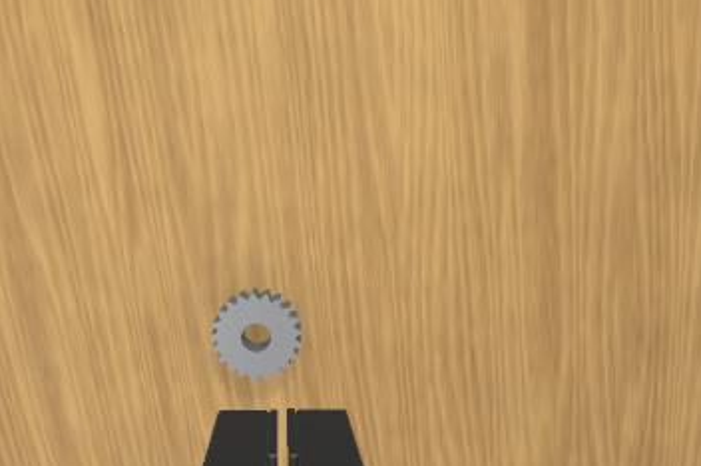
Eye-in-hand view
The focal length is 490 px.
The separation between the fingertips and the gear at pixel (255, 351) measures 7.6 centimeters.
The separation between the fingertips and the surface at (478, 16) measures 16.9 centimeters.
